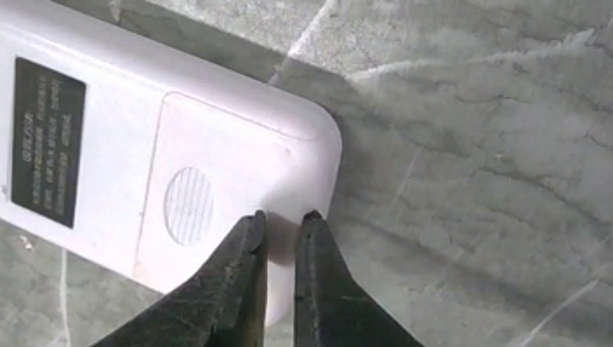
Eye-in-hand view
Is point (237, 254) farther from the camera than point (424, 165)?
no
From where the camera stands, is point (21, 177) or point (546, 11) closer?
point (546, 11)
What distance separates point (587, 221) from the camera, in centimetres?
14.6 cm
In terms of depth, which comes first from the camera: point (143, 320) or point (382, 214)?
point (143, 320)
